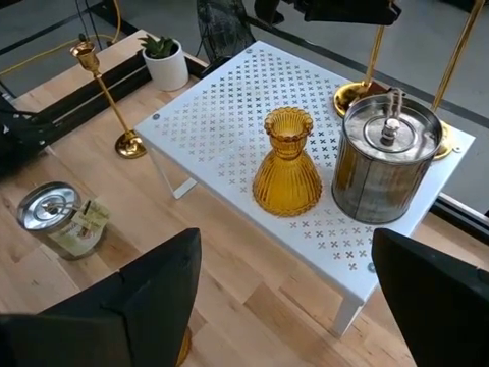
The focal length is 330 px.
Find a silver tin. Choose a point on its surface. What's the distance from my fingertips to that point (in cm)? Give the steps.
Where the fingertips would meet: pixel (293, 240), depth ≈ 10.9 cm
Silver tin: pixel (392, 133), depth ≈ 25.7 cm
Forward = object depth − fingertip depth = 25.7 − 10.9 = 14.8 cm
Right of the fingertips ≈ 9.2 cm
Down from the fingertips ≈ -5.9 cm
Distance = √(forward² + right² + down²) = √(14.8² + 9.2² + (-5.9)²) = 18.4 cm
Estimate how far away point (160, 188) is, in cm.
54.1
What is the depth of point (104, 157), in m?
0.588
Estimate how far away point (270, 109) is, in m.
0.405
